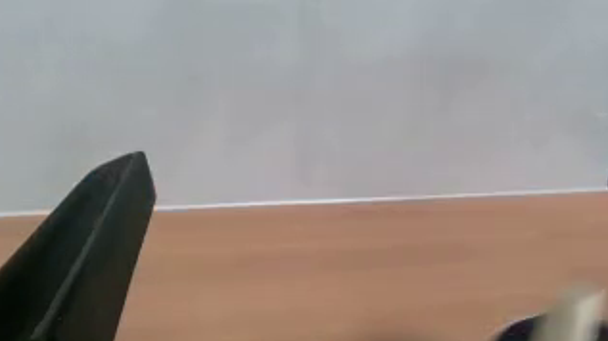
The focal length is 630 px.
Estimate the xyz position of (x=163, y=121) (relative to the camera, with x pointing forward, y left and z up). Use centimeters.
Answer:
(75.0, 16.7, 5.8)

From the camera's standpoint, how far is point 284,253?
746 mm

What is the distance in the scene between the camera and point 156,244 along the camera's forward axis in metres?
0.746

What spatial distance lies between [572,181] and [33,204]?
737mm

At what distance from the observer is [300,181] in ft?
2.691

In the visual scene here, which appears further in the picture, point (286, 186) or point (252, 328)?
point (286, 186)

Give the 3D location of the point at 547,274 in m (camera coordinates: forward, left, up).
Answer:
(0.743, -0.300, -0.129)

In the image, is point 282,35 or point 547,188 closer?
point 282,35

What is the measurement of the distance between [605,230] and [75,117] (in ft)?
2.306

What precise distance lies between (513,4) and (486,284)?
333mm

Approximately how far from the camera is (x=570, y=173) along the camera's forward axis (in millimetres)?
875

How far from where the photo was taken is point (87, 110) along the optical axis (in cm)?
73.1

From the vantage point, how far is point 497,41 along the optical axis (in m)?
0.746

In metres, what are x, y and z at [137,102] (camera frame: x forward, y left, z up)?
(0.732, 0.194, 0.079)

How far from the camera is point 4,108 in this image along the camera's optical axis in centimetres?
71.8

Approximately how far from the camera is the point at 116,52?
0.697 metres

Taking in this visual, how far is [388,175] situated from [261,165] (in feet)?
0.564

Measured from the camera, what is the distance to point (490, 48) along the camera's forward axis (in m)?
0.750

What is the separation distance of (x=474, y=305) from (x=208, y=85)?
398 mm

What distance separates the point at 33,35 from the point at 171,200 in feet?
0.830
